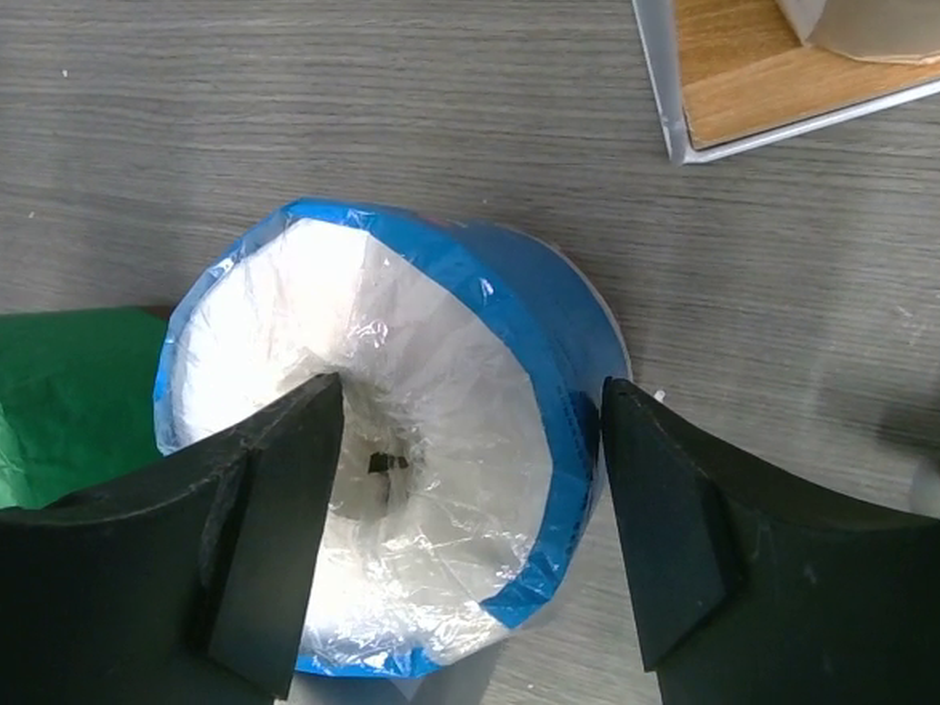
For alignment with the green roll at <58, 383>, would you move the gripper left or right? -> Left.
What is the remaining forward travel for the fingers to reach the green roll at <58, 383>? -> 30 mm.
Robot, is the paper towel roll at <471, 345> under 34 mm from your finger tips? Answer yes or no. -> Yes.
